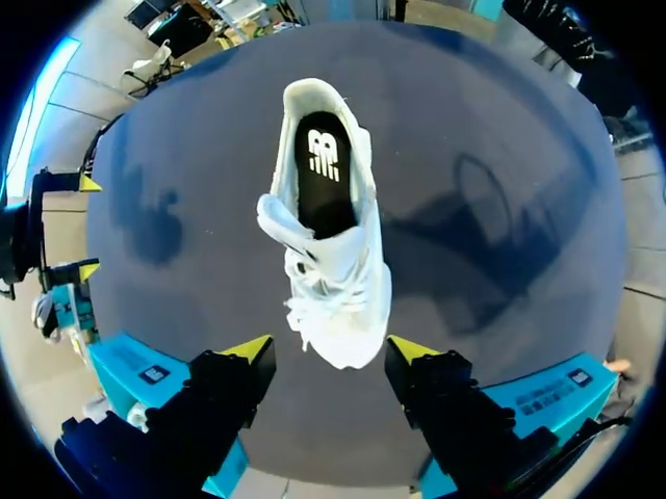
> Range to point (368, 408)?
Approx. 267 mm
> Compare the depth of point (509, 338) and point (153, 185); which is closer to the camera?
Point (509, 338)
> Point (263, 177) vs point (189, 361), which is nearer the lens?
Point (263, 177)
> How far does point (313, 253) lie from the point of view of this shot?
Approx. 154 mm
